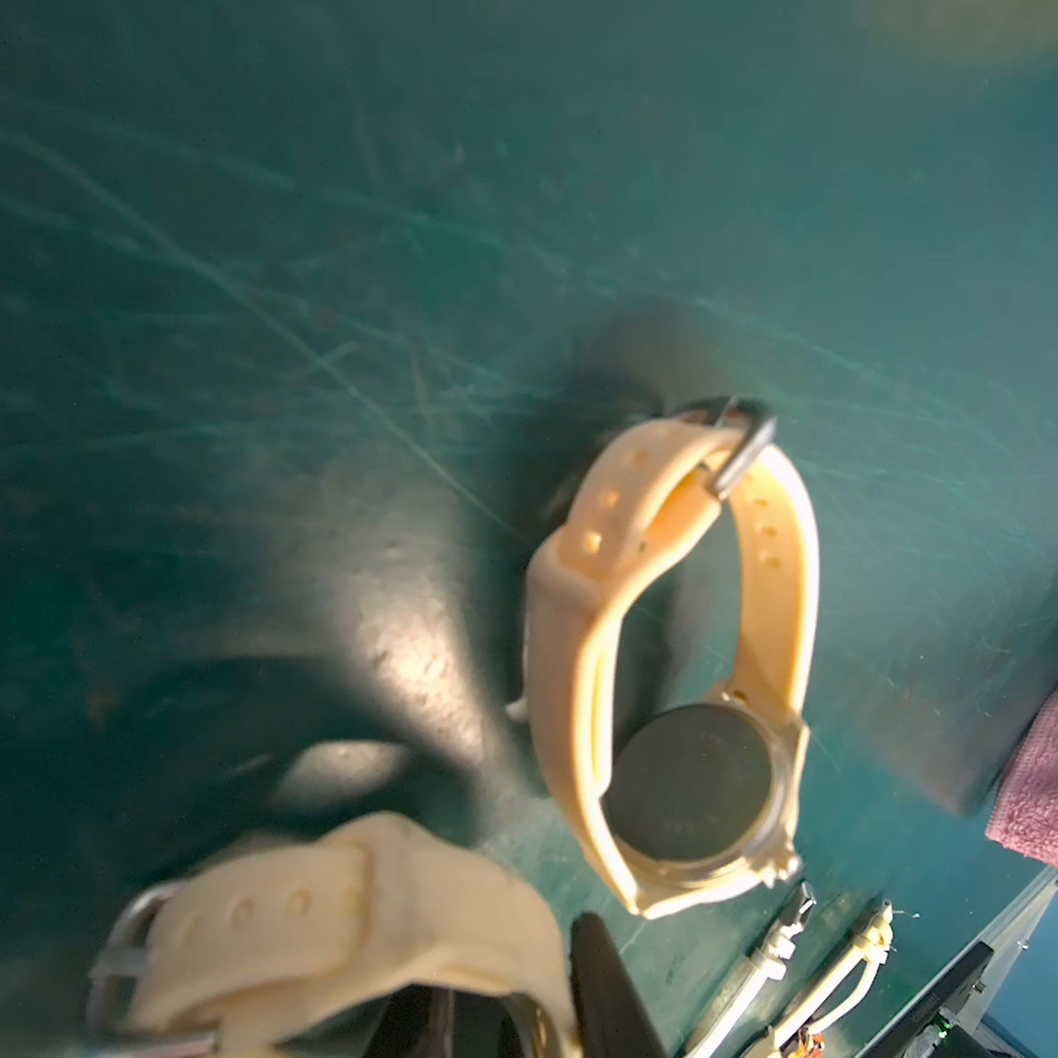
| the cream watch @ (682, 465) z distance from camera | 7.4 cm |
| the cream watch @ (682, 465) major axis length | 7.0 cm |
